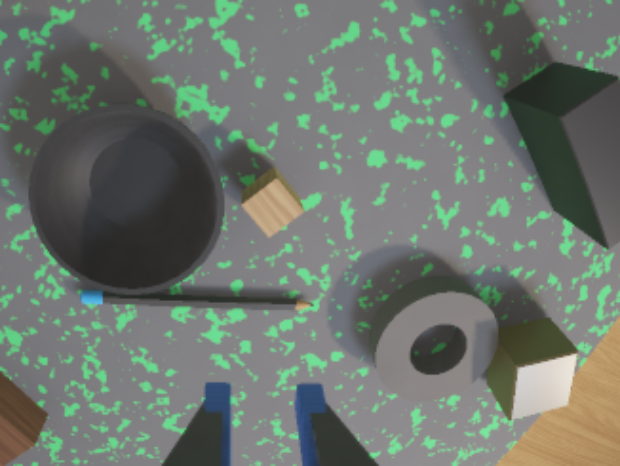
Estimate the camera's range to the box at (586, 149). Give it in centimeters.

Maybe 21.6 centimeters.

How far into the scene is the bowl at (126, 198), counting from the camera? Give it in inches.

Approximately 10.0 inches.

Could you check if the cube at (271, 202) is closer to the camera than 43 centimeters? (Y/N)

Y

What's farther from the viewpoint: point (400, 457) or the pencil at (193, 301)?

My answer is point (400, 457).

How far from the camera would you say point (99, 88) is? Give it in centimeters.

Point (99, 88) sits about 23.8 centimeters away.

